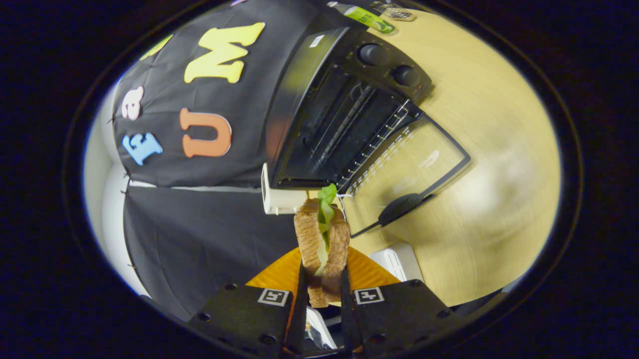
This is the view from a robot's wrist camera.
Prompt: Would you say the dark handle at (402, 208) sits under 20 inches away from the camera?
Response: Yes.

Prompt: distance the orange plate at (279, 274) and the white box at (279, 199)
In inches, please.
Response: Taking depth into account, the orange plate at (279, 274) and the white box at (279, 199) are 17.6 inches apart.

Prompt: What distance is there between the dark handle at (402, 208) and point (414, 170) (inches)?
Response: The 3D distance between the dark handle at (402, 208) and point (414, 170) comes to 3.1 inches.

Prompt: Less than 1.7 inches between the lens and the orange plate at (279, 274)?
Response: No.

Prompt: Camera-to-white box at (279, 199) range (inches)?
Response: The white box at (279, 199) lies at roughly 20.4 inches from the camera.

Prompt: How far from point (435, 143) is point (218, 149) (inches)?
Response: The segment joining point (218, 149) and point (435, 143) has a length of 35.9 inches.

Prompt: How far is point (202, 238) located from point (247, 146) (inches)?
Response: The 3D distance between point (202, 238) and point (247, 146) comes to 25.9 inches.

Prompt: ok so point (414, 170) and point (218, 149), which one is further away from the camera in this shot
Response: Of the pair point (414, 170) and point (218, 149), the one farther out is point (218, 149).

